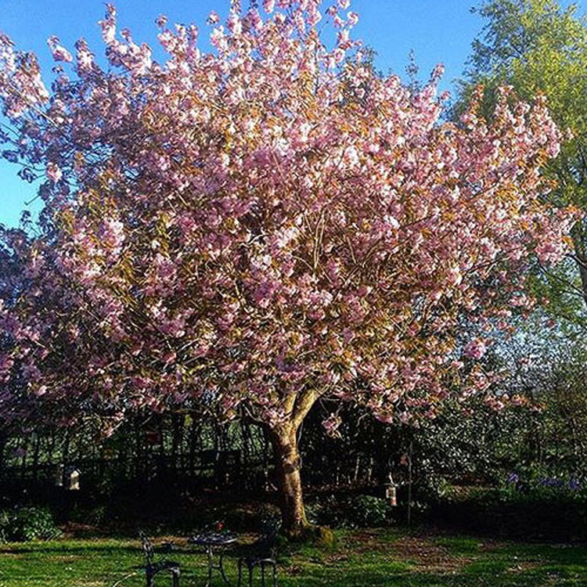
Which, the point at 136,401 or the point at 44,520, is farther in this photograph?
the point at 44,520

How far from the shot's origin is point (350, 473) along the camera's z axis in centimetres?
1242

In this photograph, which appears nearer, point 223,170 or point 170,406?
point 223,170

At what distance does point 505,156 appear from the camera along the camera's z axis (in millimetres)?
8648

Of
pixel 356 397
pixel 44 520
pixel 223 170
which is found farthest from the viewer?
pixel 44 520

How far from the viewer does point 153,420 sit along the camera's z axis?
12.5 meters

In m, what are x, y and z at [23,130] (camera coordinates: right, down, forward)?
(-3.09, -1.86, 8.51)

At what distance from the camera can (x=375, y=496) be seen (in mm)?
11586

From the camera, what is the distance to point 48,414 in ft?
29.4

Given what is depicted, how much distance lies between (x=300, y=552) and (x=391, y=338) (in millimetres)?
2838

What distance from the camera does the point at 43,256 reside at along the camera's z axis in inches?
279

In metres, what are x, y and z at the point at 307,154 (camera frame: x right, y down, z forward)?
(0.14, -1.37, 7.33)

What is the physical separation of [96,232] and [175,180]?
3.58 feet

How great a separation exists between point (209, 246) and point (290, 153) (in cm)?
121

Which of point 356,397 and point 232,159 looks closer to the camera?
point 232,159

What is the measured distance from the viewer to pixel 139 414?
36.1 feet

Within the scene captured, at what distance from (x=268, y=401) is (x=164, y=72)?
3747 mm

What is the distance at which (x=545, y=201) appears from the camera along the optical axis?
1452 centimetres

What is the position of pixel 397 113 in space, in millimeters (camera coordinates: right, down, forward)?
(1193, -2060, 8508)

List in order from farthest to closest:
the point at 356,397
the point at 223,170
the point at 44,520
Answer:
the point at 44,520, the point at 356,397, the point at 223,170

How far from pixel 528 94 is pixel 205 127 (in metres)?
9.92

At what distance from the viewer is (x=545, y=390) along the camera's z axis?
11.5 metres

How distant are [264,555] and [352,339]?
2.12 metres
